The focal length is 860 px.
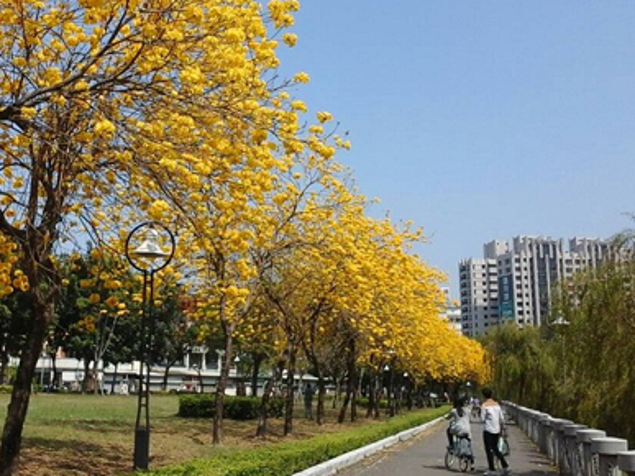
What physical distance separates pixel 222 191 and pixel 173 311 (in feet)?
157

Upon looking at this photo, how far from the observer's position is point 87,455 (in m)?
15.1

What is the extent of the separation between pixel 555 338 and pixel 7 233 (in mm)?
14992

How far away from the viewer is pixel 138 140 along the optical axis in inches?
366

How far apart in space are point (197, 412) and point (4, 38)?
21.8m

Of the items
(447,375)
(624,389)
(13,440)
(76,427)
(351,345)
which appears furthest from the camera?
(447,375)

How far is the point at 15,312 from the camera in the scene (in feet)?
172

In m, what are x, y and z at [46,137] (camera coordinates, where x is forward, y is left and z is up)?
(9.26, 2.97, 1.11)

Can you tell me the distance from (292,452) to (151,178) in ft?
18.4

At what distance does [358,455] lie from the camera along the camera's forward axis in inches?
694

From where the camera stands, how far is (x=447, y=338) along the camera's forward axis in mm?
49779

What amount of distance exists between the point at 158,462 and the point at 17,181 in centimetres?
590

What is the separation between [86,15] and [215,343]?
5417 cm

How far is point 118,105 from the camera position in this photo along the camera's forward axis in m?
9.57

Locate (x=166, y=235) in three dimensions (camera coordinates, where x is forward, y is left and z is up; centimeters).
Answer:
(1235, 219, 4)

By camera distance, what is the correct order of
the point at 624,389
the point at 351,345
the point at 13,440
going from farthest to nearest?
the point at 351,345 > the point at 624,389 > the point at 13,440

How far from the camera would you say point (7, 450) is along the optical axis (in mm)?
11335

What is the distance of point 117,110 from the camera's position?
9.43 m

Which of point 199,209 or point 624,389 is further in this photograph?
point 624,389

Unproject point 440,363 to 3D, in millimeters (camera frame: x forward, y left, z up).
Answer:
(49919, -7037, -7208)

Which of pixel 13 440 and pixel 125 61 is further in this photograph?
pixel 13 440

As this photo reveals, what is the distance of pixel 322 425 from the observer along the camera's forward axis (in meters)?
30.3

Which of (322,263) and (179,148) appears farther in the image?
(322,263)
